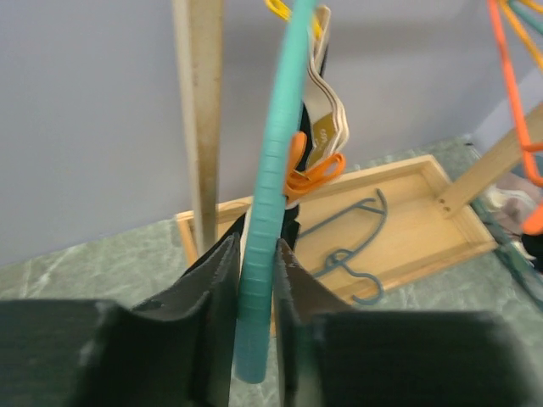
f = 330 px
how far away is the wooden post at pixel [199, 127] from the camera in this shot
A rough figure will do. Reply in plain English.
The wooden post at pixel [199, 127] sits about 220 mm away.
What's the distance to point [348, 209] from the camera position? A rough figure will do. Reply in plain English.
Maybe 687 mm.
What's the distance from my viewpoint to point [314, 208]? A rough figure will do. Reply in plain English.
Approximately 677 mm.
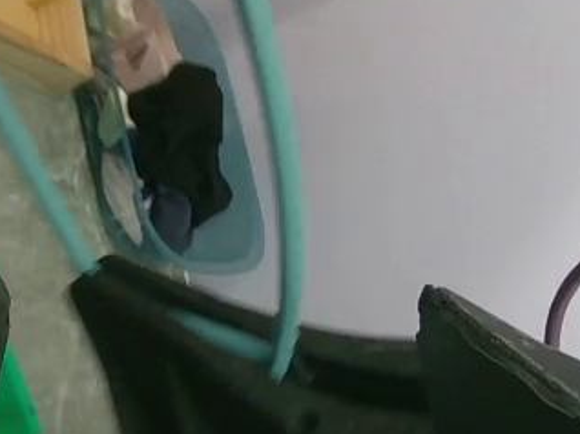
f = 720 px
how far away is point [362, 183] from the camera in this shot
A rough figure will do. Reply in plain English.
Point [362, 183] sits about 872 mm away.
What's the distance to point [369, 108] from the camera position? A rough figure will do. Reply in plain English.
Maybe 875 mm.
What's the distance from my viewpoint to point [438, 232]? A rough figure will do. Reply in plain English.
Approximately 836 mm.
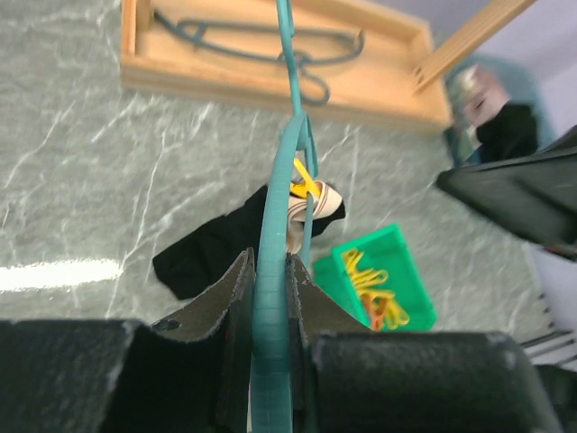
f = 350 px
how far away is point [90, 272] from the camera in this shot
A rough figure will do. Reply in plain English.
Point [90, 272] sits about 390 mm away.
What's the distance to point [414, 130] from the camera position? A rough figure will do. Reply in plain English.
Maybe 671 mm.
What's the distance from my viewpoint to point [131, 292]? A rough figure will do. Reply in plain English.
Approximately 402 mm.
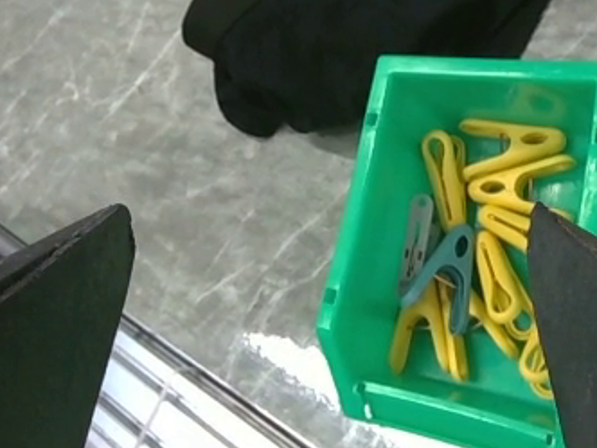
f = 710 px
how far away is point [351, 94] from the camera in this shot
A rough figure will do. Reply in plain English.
Point [351, 94] sits about 413 mm away.
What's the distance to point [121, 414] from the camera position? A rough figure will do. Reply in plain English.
Maybe 488 mm.
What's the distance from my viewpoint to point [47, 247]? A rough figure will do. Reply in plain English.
Approximately 122 mm.
